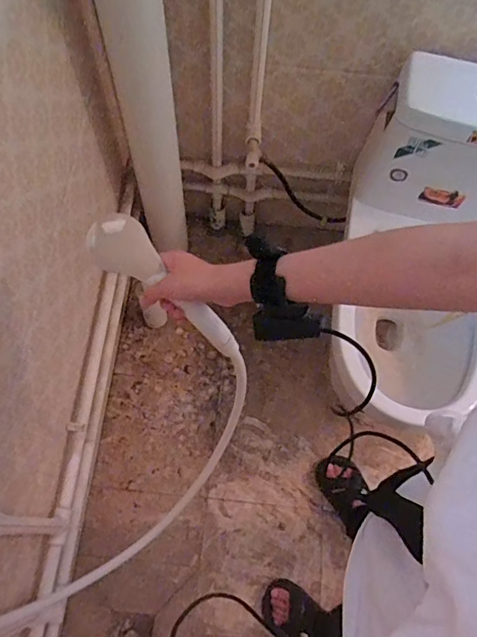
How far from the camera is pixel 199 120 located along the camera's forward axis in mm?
1224

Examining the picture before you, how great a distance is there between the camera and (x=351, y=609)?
483mm

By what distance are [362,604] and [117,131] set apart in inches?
41.86

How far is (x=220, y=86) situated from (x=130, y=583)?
1217 mm

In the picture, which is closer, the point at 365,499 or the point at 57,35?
the point at 57,35

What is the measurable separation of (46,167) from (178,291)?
0.436 meters

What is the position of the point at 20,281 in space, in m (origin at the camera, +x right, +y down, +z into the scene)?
(-0.335, -0.057, 0.745)

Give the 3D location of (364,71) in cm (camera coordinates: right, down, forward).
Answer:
(27.7, -54.3, 106.6)

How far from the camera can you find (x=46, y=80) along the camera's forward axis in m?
0.766

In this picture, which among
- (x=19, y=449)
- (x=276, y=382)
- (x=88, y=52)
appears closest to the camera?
(x=19, y=449)

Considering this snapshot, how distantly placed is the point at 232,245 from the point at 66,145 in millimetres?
805

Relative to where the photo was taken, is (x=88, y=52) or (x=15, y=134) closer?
(x=15, y=134)

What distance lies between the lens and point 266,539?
126.1 centimetres

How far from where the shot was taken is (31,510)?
87.6 centimetres

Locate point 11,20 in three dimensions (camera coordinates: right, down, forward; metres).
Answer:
(-0.299, -0.393, 0.639)

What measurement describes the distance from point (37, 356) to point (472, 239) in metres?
0.721

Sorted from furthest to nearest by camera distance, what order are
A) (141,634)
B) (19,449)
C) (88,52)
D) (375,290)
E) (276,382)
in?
(276,382) > (141,634) > (88,52) > (19,449) > (375,290)

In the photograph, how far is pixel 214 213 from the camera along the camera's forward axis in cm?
153.0

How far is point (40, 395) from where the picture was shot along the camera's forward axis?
33.97 inches

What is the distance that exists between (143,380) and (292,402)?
1.431 ft

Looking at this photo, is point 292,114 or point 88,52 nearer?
point 88,52

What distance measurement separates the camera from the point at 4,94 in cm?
64.3

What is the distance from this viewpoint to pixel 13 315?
28.95 inches
